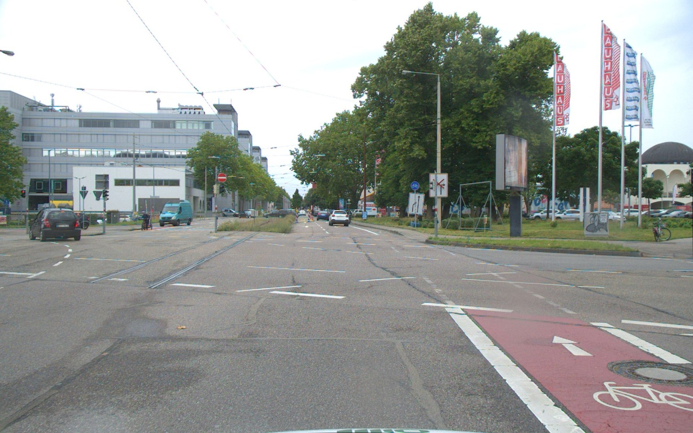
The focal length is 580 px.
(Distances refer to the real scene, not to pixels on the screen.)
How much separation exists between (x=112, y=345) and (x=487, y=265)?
12.0 metres

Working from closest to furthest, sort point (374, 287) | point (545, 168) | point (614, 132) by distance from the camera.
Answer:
point (374, 287) → point (614, 132) → point (545, 168)

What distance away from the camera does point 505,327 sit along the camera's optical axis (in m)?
7.73

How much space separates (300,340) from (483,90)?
5176 cm

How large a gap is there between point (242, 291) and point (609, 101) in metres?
29.7

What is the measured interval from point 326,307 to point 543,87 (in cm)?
4942

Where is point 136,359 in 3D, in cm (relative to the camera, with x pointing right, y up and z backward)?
(-225, -146, -609)

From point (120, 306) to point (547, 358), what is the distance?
6.68 meters

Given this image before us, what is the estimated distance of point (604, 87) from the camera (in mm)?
34330

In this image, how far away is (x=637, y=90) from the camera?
37.6 m

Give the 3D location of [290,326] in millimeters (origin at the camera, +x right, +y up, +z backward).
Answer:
(-831, -1444, -7770)

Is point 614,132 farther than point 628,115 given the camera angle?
Yes

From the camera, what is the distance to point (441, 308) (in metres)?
9.14

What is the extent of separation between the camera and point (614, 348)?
6.67 meters

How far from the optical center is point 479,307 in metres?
9.31

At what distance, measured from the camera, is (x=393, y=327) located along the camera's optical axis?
7747mm

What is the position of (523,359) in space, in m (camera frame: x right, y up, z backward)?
(1.80, -1.48, -6.15)

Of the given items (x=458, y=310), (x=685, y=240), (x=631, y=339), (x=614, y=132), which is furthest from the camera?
(x=614, y=132)

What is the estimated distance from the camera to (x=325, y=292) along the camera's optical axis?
11.0 metres

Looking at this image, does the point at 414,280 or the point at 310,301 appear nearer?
the point at 310,301

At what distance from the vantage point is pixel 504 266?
16380mm

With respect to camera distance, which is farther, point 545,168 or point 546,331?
point 545,168

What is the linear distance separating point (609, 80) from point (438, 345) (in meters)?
31.9
